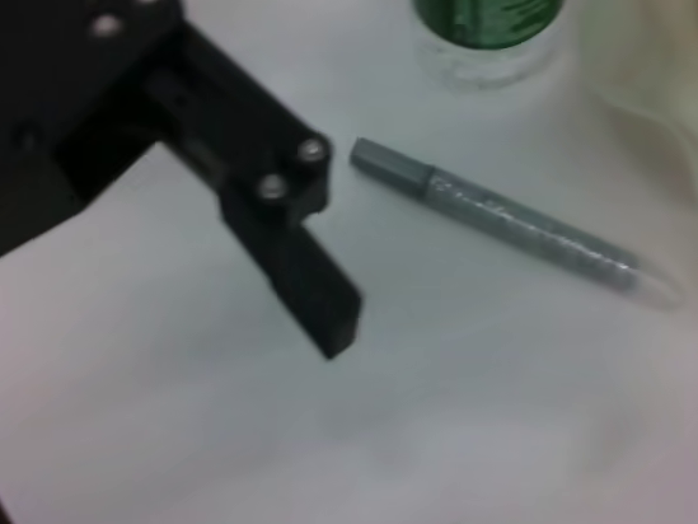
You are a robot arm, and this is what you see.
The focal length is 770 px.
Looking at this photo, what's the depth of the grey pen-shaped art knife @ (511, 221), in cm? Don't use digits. Twenty-seven centimetres.
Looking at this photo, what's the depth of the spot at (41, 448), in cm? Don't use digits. Twenty-eight centimetres.
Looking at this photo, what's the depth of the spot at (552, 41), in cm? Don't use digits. Twenty-nine centimetres.
